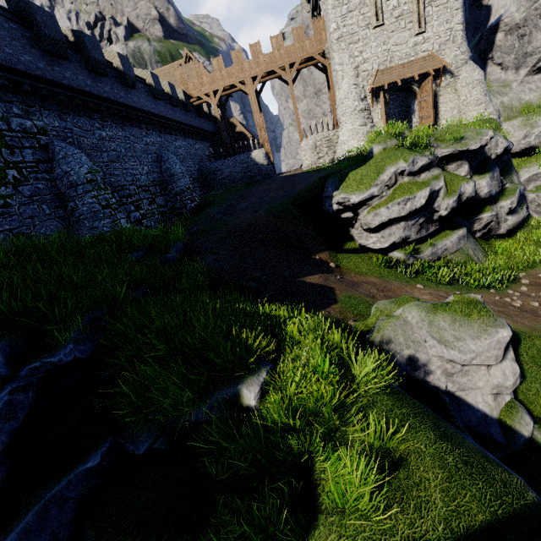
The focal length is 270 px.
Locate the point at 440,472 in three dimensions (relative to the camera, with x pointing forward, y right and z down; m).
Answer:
(3.54, 2.23, 2.64)

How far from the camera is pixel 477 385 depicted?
648 cm

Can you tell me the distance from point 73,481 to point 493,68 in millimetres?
41896

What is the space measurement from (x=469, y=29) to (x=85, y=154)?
174ft

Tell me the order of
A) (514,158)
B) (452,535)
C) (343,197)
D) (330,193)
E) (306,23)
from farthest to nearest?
1. (306,23)
2. (514,158)
3. (330,193)
4. (343,197)
5. (452,535)

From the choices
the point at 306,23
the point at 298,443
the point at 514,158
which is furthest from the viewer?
the point at 306,23

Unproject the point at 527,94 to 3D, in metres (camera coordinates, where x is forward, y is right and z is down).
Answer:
(24.55, 23.36, -15.99)

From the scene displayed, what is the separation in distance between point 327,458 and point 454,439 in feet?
6.61

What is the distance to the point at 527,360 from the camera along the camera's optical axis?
26.3 feet

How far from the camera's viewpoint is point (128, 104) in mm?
18562

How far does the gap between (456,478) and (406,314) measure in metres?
4.18

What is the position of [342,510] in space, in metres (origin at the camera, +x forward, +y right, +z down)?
(3.31, 0.89, 2.93)

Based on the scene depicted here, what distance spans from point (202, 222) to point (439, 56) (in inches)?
929

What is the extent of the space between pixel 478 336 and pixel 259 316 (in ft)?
17.0

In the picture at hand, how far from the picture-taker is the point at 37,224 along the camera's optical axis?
38.1 ft

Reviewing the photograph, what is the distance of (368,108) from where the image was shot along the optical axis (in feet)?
78.2

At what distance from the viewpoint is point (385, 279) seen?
42.7 feet

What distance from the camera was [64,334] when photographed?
5.38 metres

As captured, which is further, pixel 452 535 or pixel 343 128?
pixel 343 128

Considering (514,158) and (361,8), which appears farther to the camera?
(514,158)

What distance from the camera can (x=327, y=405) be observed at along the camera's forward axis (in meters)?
4.56

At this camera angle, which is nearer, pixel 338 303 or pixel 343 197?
pixel 338 303

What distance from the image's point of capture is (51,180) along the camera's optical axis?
12648mm
